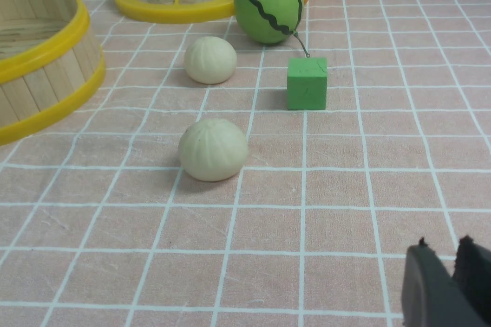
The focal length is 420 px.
1. If the basket seen at x=37, y=61 gets towed away from the middle of the image, which side goes first, left or right?
left
2. If you swept your eyes up from the bottom edge of the picture, which of the green ball seen at x=269, y=17 or the green cube seen at x=308, y=68 would you come to first?
the green cube
